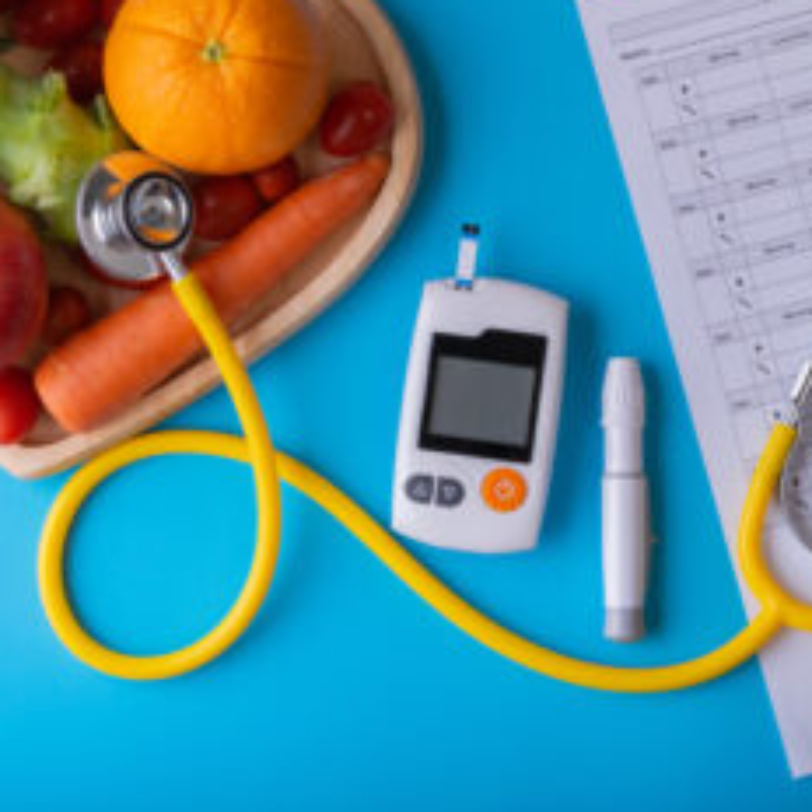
1. what is distance of the yellow stethoscope tubing at pixel (404, 561) to the camera
It's roughly 64.5 centimeters from the lens.
2. Tell me how far into the scene the stethoscope at pixel (155, 246) sits, measured from the camera.
Its depth is about 59.4 centimeters.
3. Give me the longest visible dimension of the carrot at pixel (222, 278).
That's around 15.4 centimeters.
